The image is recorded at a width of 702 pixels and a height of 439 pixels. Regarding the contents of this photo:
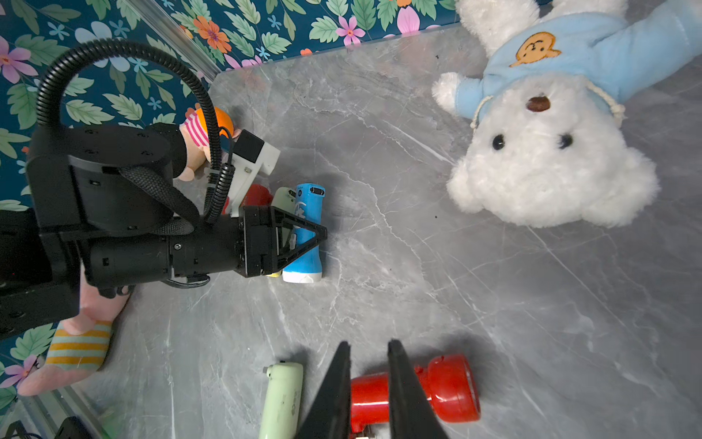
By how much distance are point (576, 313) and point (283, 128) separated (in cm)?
50.0

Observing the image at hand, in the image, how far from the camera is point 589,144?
185mm

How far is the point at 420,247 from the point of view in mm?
292

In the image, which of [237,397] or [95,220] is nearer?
[95,220]

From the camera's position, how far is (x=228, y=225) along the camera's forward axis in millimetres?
237

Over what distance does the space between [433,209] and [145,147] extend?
277mm

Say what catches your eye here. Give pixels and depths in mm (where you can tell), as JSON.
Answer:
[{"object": "red flashlight", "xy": [440, 387]}, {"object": "counter", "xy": [417, 266], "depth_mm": 285}]

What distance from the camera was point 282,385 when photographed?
265 millimetres

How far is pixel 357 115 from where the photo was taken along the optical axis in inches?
16.49

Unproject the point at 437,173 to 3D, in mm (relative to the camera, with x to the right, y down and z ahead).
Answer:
(98, -49, 320)

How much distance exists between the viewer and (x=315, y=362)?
290 millimetres

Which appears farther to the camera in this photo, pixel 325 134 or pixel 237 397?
pixel 325 134

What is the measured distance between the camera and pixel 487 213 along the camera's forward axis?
0.910 ft

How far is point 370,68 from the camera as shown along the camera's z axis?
452 millimetres

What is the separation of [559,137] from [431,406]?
20.4 centimetres

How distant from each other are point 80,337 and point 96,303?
4.9cm

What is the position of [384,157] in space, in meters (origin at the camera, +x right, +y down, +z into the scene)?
(0.033, -0.078, 0.363)

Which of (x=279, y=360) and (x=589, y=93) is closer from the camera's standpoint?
(x=589, y=93)
